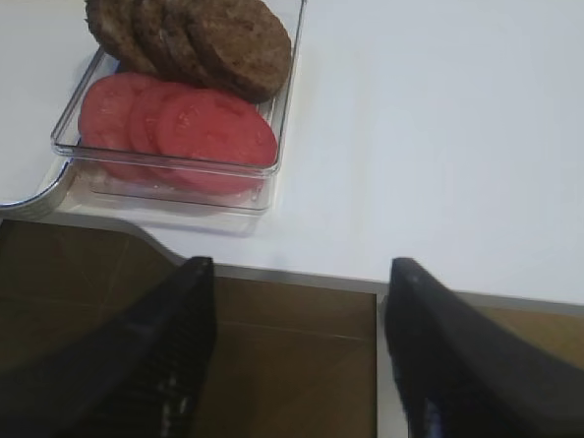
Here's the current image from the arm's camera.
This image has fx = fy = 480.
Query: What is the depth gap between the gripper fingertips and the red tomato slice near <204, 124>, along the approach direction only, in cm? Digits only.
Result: 20.4
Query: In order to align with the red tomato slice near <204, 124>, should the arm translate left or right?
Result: left
